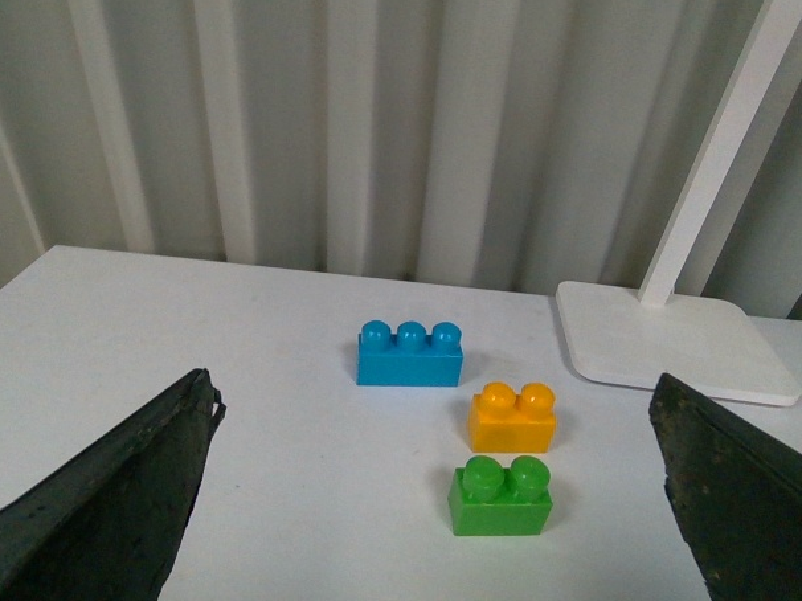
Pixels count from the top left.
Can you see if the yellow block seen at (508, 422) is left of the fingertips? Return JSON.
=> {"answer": false}
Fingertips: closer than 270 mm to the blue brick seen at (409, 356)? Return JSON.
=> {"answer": false}
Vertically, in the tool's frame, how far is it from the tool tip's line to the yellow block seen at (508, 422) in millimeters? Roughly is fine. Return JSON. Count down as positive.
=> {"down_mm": 236}
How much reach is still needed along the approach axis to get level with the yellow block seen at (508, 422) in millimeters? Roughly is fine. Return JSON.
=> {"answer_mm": 234}
